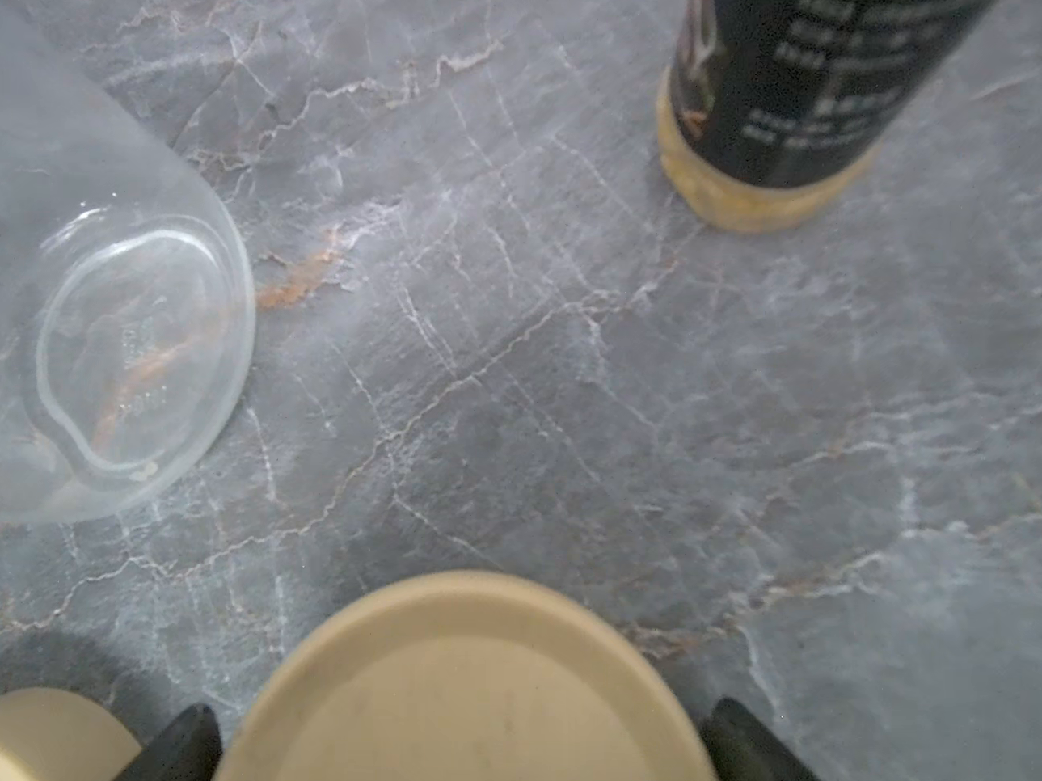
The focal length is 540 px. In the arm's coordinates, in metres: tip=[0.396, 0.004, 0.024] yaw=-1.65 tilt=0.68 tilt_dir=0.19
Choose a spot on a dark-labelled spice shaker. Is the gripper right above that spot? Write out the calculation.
Dark-labelled spice shaker: at (783, 82)
Spot straight below the gripper: (480, 705)
Error right in the picture ≈ 0.050 m
Error up in the picture ≈ 0.088 m
Picture right, in the arm's axes = (cos(yaw), sin(yaw)) = (cos(-1.65), sin(-1.65)) = (-0.079, -0.997)
Picture up, in the arm's axes = (-sin(yaw), cos(yaw)) = (0.997, -0.079)
Move = error right · picture right + error up · picture up = 0.050 · (-0.079, -0.997) + 0.088 · (0.997, -0.079) = (0.084, -0.057) m
Target = tip + move = (0.396, 0.004) + (0.084, -0.057) = (0.480, -0.053) m
Length of the move = √(0.084² + (-0.057)²) = 0.102 m
Lined up (within 0.02 m)? 0.102 ≥ 0.02, so no
